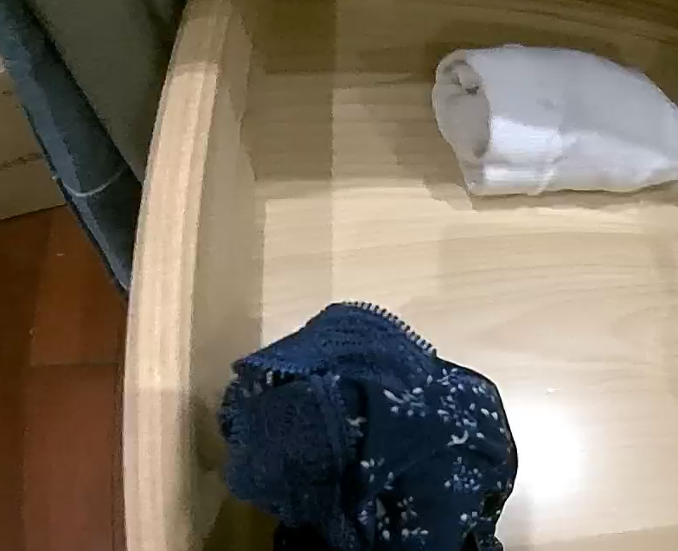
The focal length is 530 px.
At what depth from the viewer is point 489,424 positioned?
105 millimetres

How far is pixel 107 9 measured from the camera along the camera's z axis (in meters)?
0.125

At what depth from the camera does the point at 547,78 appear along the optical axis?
16.5 cm

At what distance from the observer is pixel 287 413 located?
3.87 inches

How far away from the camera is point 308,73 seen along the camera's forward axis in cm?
22.2

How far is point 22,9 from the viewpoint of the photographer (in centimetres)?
10.4

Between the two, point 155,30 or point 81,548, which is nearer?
point 155,30

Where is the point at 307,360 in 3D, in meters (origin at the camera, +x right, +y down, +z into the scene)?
(-0.006, 0.017, 0.105)

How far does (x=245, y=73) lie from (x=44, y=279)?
461 mm

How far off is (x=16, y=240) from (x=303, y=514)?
0.596m

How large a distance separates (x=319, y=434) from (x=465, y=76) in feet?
0.438

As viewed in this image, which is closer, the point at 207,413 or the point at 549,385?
the point at 207,413

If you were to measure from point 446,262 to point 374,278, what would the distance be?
27mm

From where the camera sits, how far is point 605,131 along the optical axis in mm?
168

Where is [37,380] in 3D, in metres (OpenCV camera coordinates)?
(-0.318, 0.092, 0.487)

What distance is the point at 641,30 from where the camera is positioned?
9.45 inches

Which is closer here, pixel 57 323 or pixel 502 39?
pixel 502 39
